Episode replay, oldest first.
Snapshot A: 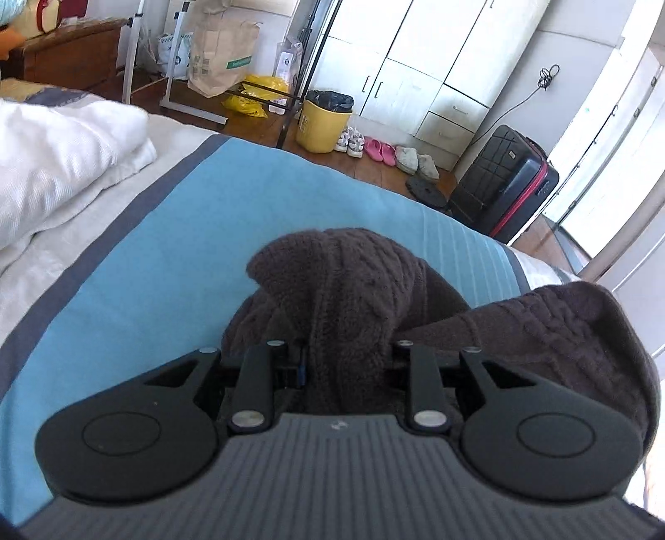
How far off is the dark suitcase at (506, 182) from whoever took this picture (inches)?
40.3 in
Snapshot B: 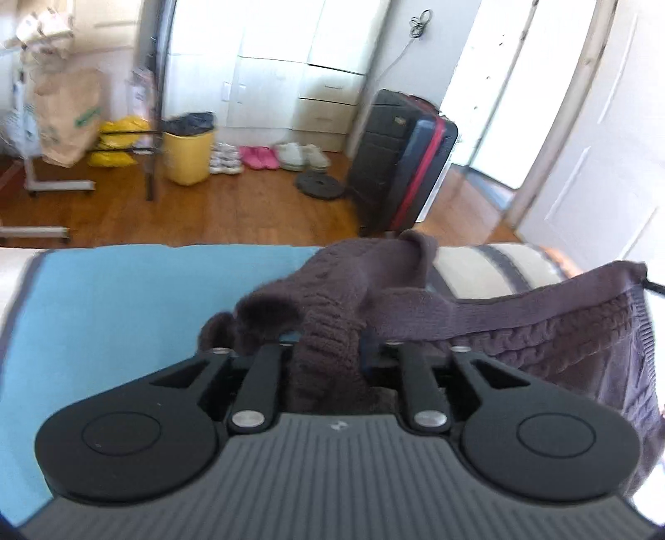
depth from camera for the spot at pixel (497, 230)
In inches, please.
68.8 in
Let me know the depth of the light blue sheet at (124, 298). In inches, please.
9.9 in
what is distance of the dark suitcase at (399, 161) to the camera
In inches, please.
39.6 in
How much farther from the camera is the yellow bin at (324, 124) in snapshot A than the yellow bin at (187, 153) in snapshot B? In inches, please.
8.2 in
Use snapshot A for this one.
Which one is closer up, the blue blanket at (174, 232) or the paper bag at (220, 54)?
the blue blanket
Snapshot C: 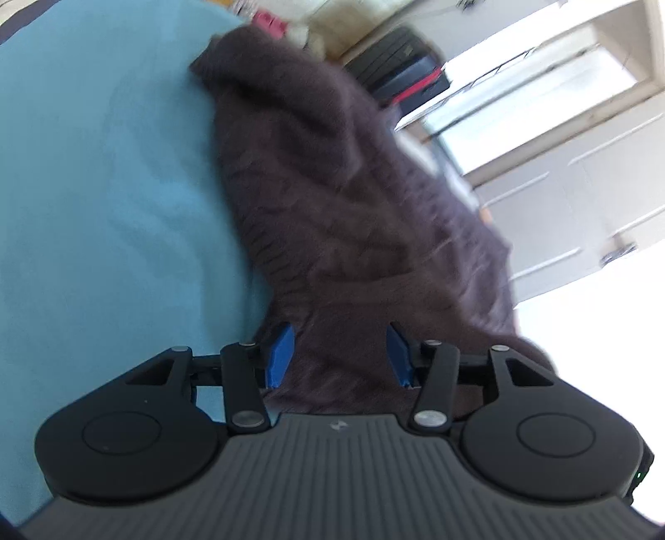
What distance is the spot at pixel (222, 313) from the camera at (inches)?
7.2 in
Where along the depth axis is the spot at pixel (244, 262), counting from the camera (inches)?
8.1 in
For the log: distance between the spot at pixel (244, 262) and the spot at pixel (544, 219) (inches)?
77.8 in
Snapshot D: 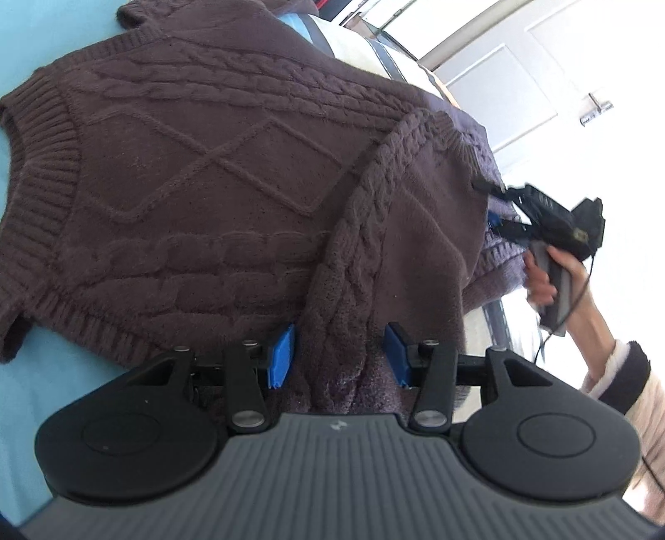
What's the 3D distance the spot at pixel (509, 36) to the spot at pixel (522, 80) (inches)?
13.3 in
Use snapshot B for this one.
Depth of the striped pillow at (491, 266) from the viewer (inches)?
17.7 in
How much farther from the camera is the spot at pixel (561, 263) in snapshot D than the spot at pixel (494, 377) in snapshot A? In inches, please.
7.3 in
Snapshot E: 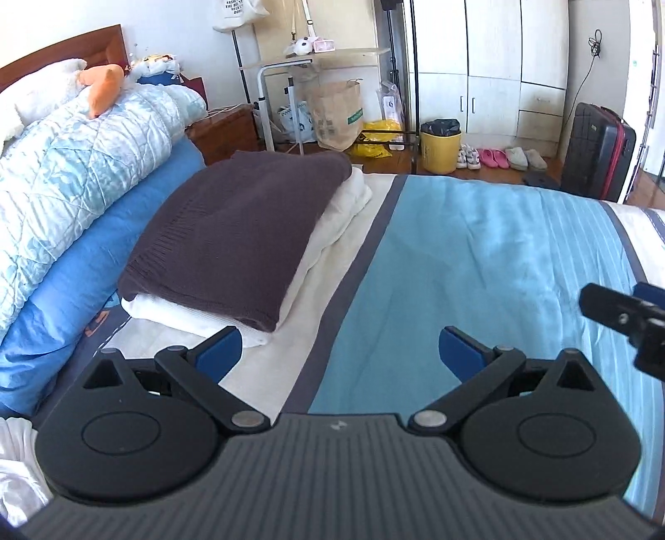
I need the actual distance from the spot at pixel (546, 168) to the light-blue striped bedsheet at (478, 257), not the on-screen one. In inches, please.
64.0 in
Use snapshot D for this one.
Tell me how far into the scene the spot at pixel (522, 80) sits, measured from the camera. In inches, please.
51.6 in
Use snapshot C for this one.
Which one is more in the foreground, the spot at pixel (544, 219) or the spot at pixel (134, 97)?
the spot at pixel (134, 97)
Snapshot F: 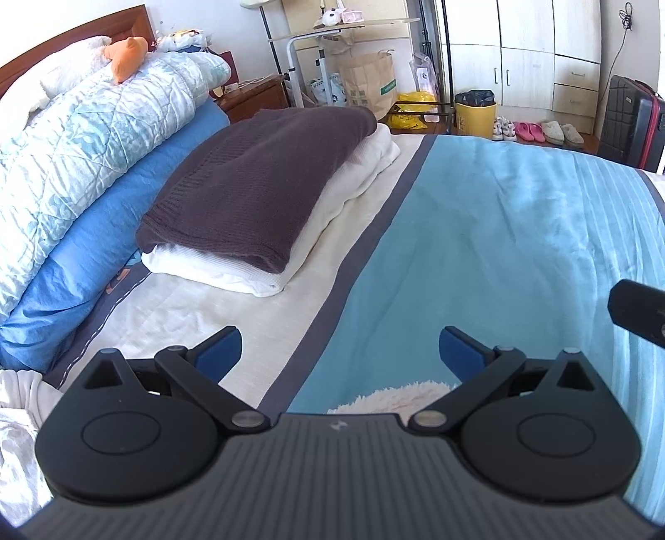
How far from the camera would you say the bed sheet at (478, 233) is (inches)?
15.9 in
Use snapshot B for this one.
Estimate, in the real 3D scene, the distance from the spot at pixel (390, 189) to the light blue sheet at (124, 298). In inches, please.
38.4 in
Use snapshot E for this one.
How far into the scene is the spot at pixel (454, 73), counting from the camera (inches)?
59.2 in
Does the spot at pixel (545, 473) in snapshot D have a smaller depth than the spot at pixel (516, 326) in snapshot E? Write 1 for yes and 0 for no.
1
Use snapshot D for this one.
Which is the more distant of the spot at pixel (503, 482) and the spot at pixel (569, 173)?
the spot at pixel (569, 173)
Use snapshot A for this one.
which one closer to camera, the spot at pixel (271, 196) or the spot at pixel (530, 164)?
the spot at pixel (271, 196)
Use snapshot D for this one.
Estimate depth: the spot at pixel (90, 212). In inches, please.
4.2 in
